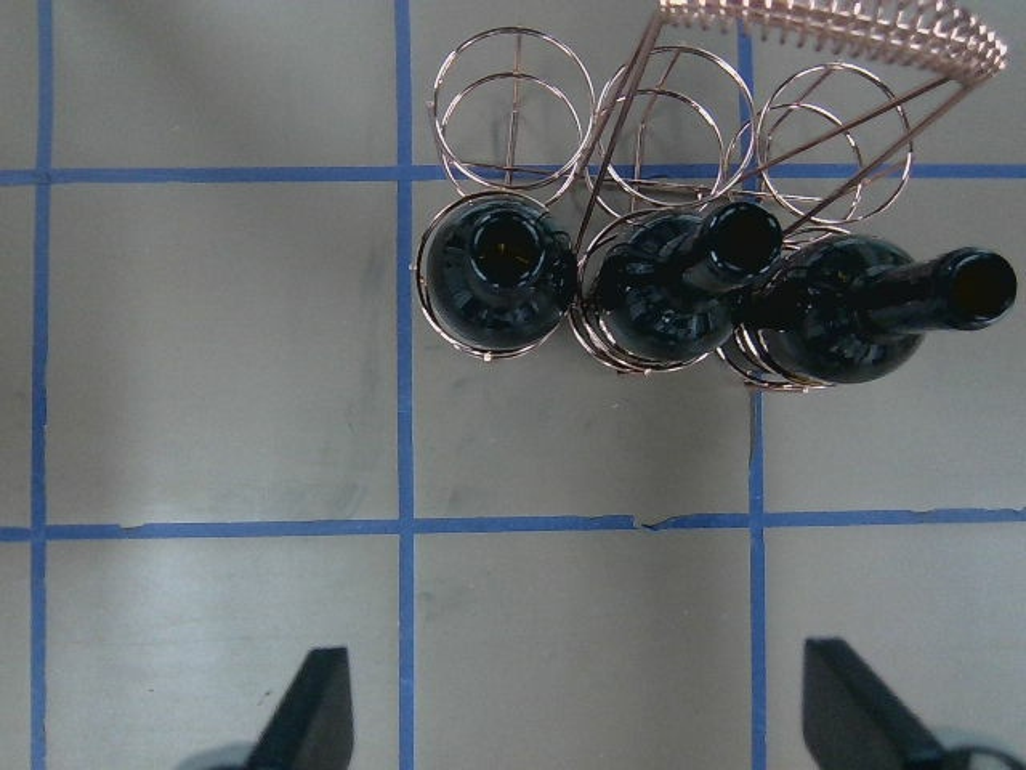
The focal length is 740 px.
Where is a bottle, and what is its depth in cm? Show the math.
Pixel: (845, 312)
Edges: (878, 239), (878, 376)
Span in pixels = 376 − 239 = 137 px
Actual span ≈ 6.2 cm
Distance = focal length × actual span / span in pixels = 740 × 6.2 / 137 = 33.5 cm
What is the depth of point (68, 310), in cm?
49.3
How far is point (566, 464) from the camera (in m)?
0.501
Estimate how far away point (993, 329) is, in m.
0.511
